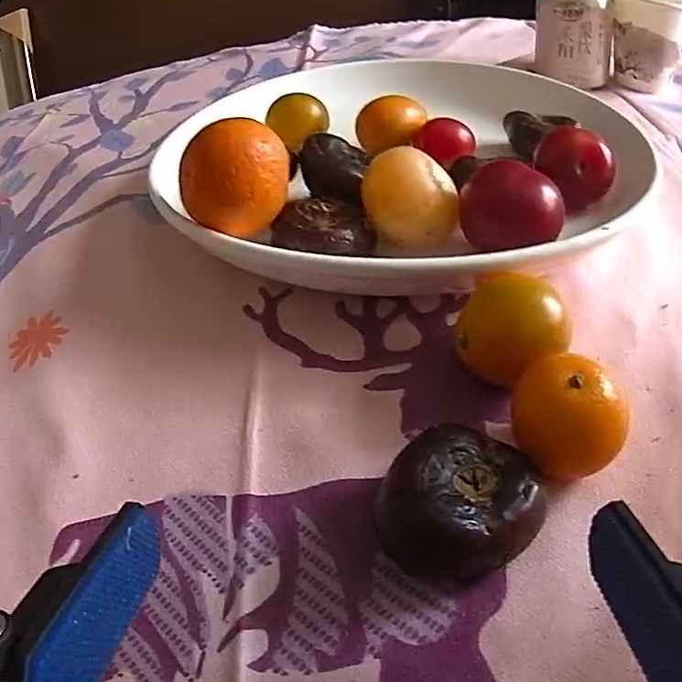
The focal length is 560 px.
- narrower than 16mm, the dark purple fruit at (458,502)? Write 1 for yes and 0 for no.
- 0
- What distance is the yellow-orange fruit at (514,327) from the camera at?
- 167mm
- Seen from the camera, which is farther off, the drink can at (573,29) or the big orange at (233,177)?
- the drink can
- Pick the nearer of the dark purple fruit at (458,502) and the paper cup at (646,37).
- the dark purple fruit
